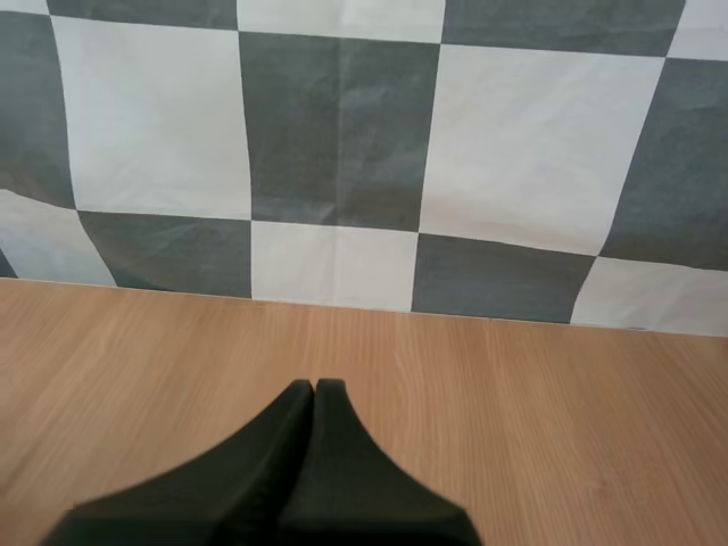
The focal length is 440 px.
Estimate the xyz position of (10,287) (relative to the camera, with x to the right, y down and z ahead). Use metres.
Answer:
(-0.348, 0.010, 0.427)

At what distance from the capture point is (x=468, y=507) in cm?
27.9

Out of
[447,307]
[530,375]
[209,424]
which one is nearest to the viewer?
[209,424]

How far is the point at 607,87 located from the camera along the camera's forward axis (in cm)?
31.8

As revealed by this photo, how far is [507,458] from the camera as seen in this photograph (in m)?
0.308

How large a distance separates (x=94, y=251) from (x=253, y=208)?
0.172 meters

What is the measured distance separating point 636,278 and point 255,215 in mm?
348

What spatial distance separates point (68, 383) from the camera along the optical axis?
1.109 ft

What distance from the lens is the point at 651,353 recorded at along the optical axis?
1.314 ft

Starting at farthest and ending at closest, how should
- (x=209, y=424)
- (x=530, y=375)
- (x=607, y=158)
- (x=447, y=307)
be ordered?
(x=447, y=307)
(x=530, y=375)
(x=607, y=158)
(x=209, y=424)

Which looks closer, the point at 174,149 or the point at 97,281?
the point at 174,149

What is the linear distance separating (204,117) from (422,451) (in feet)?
1.043

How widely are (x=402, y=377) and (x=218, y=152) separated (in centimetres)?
24.9

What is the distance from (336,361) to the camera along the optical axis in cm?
37.3

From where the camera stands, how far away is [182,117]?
0.371m

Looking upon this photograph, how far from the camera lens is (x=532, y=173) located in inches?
14.00

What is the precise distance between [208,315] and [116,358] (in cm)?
8.3

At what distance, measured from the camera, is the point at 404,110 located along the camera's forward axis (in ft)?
1.152

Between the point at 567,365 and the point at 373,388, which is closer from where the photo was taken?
the point at 373,388

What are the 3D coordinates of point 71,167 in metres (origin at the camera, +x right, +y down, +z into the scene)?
(-0.265, -0.099, 0.392)

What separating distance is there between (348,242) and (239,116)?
14.3cm

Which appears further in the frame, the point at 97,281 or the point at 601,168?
the point at 97,281

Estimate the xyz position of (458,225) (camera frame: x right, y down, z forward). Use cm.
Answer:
(8.1, -4.6, 39.0)
